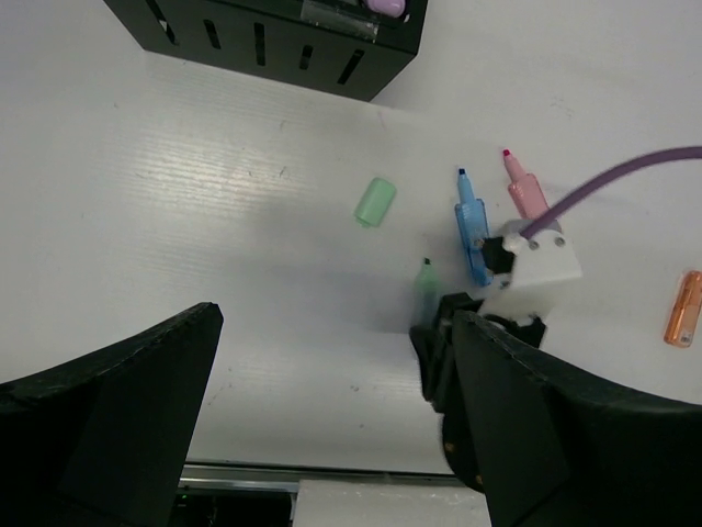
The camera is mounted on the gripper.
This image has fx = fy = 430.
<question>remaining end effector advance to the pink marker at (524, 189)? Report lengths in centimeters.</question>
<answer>23.6 cm.</answer>
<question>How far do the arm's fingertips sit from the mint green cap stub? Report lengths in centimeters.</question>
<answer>24.8 cm.</answer>
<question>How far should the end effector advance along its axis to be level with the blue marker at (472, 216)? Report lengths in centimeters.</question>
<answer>20.9 cm.</answer>
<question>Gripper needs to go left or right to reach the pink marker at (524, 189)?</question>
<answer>Right.</answer>
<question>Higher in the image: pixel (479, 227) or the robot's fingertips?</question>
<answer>Pixel (479, 227).</answer>
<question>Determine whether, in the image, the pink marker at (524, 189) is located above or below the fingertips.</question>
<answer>Above.</answer>
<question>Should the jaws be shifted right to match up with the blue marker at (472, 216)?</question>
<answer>Yep.</answer>
